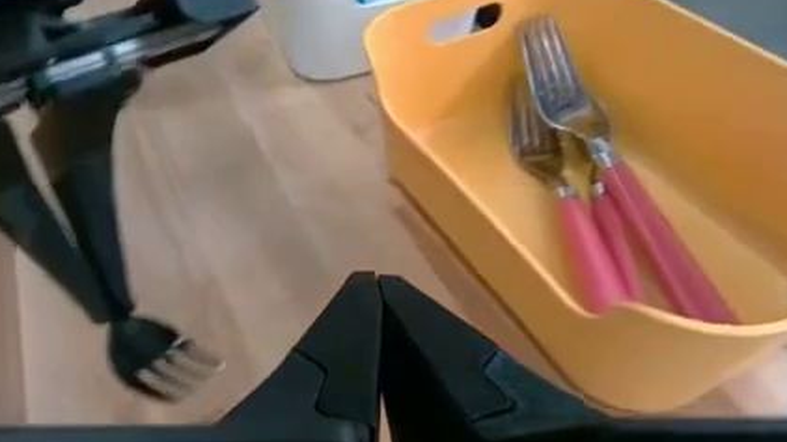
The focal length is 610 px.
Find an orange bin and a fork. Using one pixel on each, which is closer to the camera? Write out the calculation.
Orange bin: pixel (769, 157), depth ≈ 25.8 cm
Fork: pixel (569, 109), depth ≈ 31.4 cm
Compare the depths: 25.8 < 31.4
Closer to the camera: orange bin
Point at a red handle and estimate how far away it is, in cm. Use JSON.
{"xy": [690, 291], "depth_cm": 23.9}
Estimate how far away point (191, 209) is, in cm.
30.9
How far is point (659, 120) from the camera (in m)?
0.300
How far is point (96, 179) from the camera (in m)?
0.195
